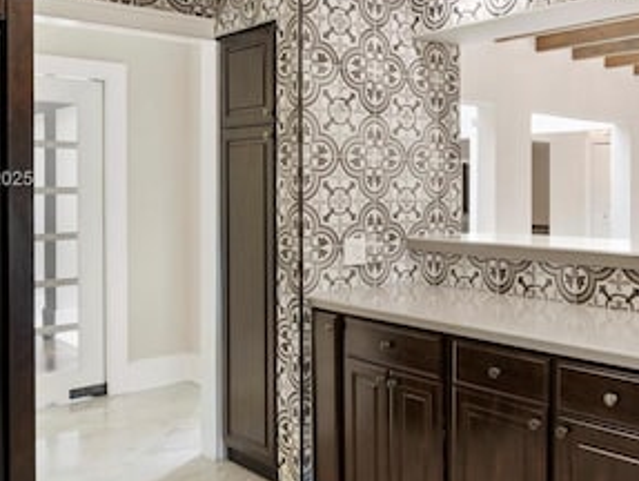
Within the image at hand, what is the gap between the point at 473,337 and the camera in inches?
97.6

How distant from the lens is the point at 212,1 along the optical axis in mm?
3742

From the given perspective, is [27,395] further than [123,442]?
No

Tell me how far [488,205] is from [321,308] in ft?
8.42

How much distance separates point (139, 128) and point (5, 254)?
2634 millimetres

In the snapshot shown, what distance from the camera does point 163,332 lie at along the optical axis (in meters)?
5.40

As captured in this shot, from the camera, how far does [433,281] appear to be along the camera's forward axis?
353 cm

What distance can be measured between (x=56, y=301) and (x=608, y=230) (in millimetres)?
4884

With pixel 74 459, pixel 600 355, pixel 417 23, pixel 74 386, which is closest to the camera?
pixel 600 355

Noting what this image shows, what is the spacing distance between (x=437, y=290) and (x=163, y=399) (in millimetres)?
2385

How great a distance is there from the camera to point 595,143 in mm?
7924

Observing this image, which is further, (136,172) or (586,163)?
(586,163)

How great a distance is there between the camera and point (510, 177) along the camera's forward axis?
5.46m

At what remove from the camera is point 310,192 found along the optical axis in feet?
10.7

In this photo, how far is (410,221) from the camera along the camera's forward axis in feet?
11.7

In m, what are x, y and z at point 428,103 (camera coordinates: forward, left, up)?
(3.57, -0.54, 0.67)

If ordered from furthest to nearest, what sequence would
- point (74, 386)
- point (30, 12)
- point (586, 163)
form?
1. point (586, 163)
2. point (74, 386)
3. point (30, 12)

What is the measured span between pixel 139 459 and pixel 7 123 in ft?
6.70

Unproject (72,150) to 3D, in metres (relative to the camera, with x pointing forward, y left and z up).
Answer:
(4.99, 1.50, 0.58)

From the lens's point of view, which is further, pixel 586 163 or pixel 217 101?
pixel 586 163

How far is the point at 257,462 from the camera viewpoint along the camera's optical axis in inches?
147

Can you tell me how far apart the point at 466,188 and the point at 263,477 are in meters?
2.79

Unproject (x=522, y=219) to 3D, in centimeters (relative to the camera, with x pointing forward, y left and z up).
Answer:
(563, -158, 16)
